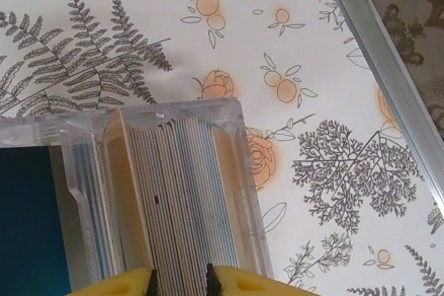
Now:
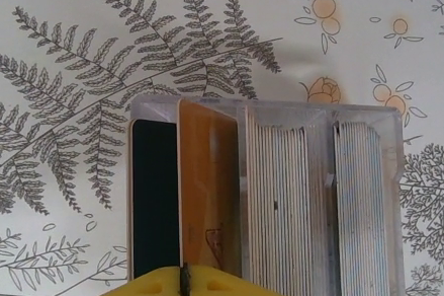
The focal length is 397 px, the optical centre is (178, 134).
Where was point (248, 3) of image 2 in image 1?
[133, 9]
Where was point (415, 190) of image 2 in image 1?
[315, 164]
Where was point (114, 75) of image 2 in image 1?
[7, 92]
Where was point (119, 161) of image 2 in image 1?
hidden
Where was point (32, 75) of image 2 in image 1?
out of view
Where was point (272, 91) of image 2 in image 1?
[166, 89]
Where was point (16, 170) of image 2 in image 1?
out of view
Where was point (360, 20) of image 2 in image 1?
[244, 14]
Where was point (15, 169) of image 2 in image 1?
out of view
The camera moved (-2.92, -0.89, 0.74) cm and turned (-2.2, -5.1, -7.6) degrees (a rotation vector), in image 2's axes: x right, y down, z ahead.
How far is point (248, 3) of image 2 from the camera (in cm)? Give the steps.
Match in image 1: (133, 9)
Lens distortion: small
Without the rotation = (133, 9) rotated by (2.2, 5.1, 7.6) degrees = (186, -10)
Disparity in x = 186 - 248 = -62 px
Pixels from centre = 186 - 178 = 8 px
Depth = (focal length * move right - pixels from centre * move ahead) / disparity = (397 * (-2.92) - 8 * 0.74) / (-62) = (-1159.24 - 5.92) / (-62) = -1165.16 / (-62) = 18.8 cm
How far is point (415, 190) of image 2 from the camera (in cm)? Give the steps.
Match in image 1: (315, 164)
Lens distortion: small
Without the rotation = (315, 164) rotated by (2.2, 5.1, 7.6) degrees = (351, 170)
Disparity in x = 351 - 415 = -64 px
Pixels from centre = 351 - 178 = 173 px
Depth = (focal length * move right - pixels from centre * move ahead) / disparity = (397 * (-2.92) - 173 * 0.74) / (-64) = (-1159.24 - 128.02) / (-64) = -1287.26 / (-64) = 20.1 cm
